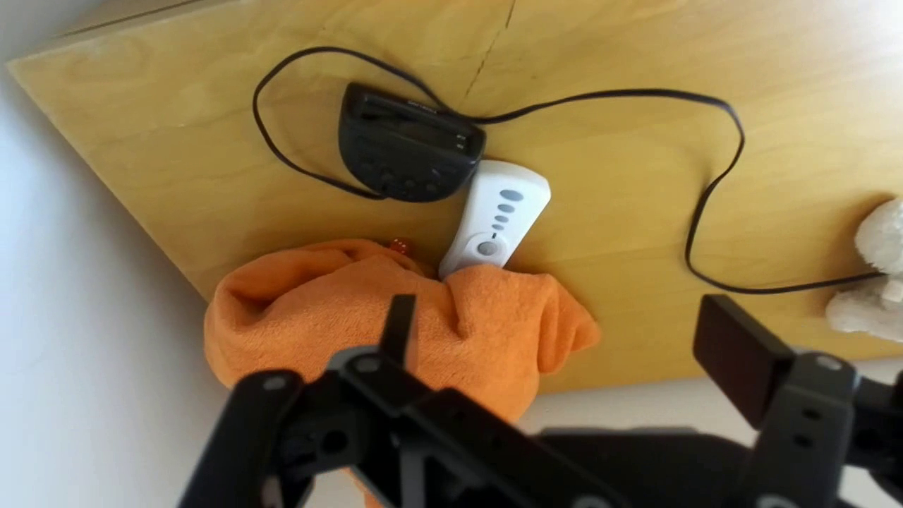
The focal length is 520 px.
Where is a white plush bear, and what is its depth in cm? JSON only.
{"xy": [863, 309], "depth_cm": 45.4}
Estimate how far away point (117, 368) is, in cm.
44.4
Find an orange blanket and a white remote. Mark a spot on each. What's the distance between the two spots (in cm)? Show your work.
Orange blanket: at (299, 305), depth ≈ 36.8 cm
White remote: at (509, 196), depth ≈ 37.5 cm
Difference in the image plane ≈ 17.0 cm
Depth difference = 37.5 - 36.8 = 0.7 cm
Distance = sqrt(difference in the image plane^2 + depth difference^2) = sqrt(17.0^2 + 0.7^2) = 17.0 cm
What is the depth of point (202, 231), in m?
0.44
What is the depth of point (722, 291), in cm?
48.4
